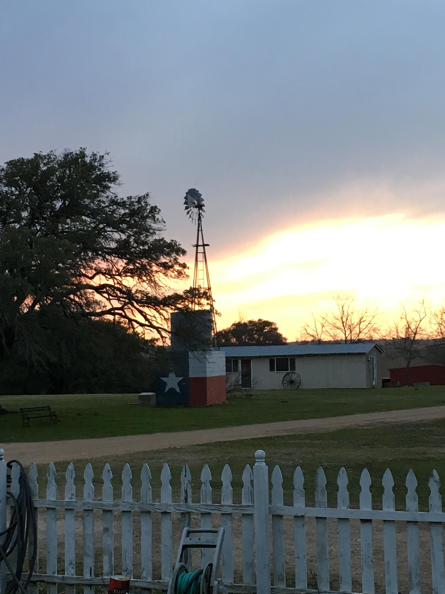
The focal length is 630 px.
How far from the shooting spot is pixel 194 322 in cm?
2712

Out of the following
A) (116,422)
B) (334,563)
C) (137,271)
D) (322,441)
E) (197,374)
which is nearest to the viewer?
(334,563)

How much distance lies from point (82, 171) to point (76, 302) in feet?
20.5

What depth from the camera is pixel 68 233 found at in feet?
82.3

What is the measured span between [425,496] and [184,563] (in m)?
5.11

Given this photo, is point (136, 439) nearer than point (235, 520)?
No

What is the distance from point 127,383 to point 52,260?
110 feet

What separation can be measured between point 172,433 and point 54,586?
42.7 ft

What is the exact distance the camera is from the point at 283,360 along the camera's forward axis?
47.4 metres

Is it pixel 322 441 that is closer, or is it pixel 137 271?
pixel 322 441

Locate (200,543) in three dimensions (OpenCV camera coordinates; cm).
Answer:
(-16, 178, 455)

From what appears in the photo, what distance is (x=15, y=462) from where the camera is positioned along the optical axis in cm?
525

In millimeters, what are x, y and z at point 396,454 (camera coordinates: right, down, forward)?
(3397, 3077, 12344)

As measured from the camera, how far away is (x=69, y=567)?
5.14 m

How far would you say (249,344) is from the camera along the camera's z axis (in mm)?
78125

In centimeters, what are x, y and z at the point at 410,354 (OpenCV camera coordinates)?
(1967, 597, 6606)

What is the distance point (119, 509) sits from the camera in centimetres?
500

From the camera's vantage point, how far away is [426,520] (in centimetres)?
442

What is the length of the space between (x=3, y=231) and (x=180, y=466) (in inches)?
561

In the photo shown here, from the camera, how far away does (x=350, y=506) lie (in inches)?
316

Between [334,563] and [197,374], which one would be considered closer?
[334,563]

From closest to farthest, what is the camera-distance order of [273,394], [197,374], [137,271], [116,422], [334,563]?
[334,563] < [116,422] < [137,271] < [197,374] < [273,394]

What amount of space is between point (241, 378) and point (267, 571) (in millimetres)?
38823
